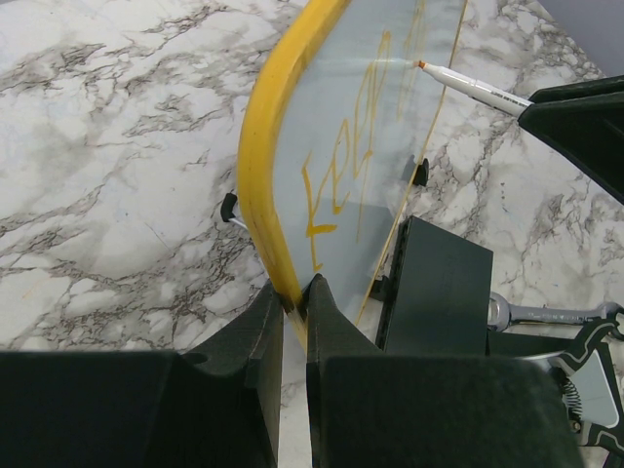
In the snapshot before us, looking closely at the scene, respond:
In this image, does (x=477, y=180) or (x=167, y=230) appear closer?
(x=167, y=230)

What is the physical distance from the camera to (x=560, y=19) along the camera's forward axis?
65.8 cm

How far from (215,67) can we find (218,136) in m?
0.08

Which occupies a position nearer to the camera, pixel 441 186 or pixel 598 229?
pixel 441 186

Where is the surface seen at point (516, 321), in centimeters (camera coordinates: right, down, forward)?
(21.0, 8.6, 39.6)

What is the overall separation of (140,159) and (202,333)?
16.0cm

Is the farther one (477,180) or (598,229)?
(598,229)

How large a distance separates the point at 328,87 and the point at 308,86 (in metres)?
0.01

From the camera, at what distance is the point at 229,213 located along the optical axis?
1.046ft

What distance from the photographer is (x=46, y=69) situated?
330 mm

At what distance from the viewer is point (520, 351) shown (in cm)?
35.4

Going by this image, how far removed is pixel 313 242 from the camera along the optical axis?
130mm

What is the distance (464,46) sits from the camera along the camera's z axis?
537mm

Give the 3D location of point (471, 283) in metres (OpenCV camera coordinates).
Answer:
(0.152, 0.043, 0.371)

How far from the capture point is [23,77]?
1.055 ft

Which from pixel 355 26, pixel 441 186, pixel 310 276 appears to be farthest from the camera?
pixel 441 186

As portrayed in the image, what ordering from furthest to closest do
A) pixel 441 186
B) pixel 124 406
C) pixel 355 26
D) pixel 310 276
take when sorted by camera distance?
pixel 441 186 > pixel 310 276 > pixel 355 26 > pixel 124 406

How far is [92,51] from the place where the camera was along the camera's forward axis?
1.147 feet

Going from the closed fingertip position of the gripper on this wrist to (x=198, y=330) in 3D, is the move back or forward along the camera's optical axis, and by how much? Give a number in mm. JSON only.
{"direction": "forward", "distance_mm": 153}

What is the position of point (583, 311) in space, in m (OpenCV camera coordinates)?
(0.306, 0.083, 0.431)

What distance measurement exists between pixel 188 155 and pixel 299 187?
0.898 feet

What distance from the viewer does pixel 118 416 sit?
0.100 ft

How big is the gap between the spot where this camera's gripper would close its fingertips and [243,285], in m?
0.18

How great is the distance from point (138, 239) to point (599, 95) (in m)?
0.32

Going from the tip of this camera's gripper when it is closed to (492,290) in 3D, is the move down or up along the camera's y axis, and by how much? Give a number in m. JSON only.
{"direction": "down", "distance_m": 0.036}

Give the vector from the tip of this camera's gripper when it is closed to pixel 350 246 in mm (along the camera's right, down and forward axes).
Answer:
(25, -15, 46)
